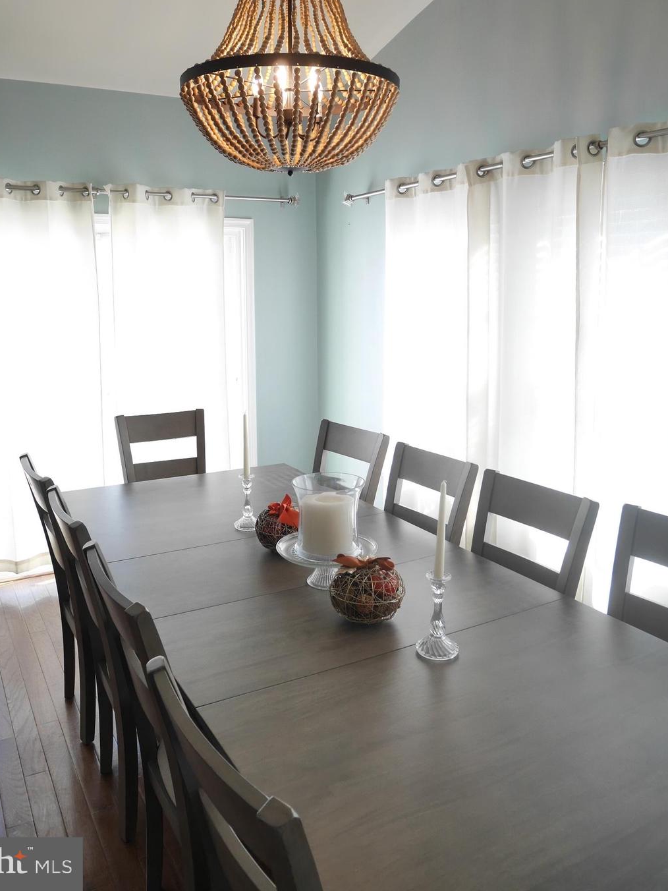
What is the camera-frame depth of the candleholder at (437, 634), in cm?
166.4
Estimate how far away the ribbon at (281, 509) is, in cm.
231.2
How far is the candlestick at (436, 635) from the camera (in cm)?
166.4
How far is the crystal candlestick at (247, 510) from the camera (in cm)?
261.1
